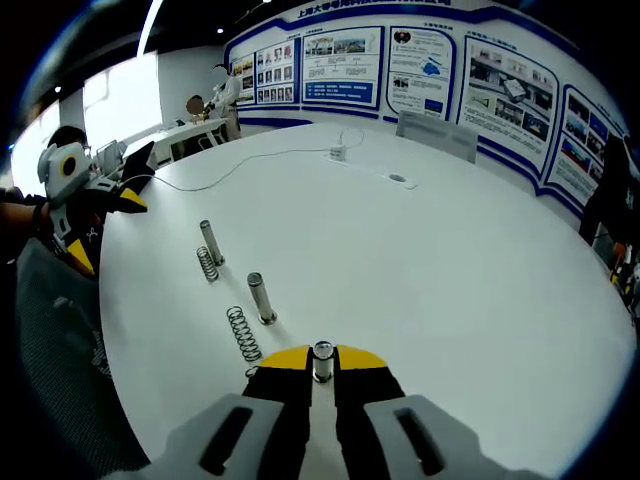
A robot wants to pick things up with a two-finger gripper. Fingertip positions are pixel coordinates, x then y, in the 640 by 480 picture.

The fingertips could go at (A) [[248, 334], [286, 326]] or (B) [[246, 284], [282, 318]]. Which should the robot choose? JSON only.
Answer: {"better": "B", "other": "misses"}

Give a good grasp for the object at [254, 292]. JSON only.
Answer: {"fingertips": [[239, 298], [286, 306]]}

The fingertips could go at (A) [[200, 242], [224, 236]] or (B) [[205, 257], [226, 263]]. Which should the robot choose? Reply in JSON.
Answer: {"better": "A", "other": "misses"}

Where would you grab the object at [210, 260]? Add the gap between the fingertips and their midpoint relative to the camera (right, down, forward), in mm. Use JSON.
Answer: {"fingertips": [[200, 242], [221, 249]], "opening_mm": 36, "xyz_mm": [-128, 0, 214]}

